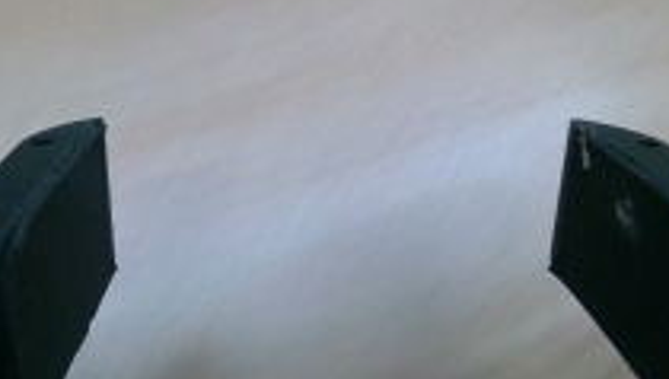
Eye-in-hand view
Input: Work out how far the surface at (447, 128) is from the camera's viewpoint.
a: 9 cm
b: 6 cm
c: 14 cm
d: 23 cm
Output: c
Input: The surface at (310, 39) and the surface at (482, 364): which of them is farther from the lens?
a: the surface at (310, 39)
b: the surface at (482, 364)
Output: a
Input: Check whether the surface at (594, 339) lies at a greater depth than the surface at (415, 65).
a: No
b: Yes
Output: a
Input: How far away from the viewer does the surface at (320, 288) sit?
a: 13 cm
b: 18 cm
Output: a
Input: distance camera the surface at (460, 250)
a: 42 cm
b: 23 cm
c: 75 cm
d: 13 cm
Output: d
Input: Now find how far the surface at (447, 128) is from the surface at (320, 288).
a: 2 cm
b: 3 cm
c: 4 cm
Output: c
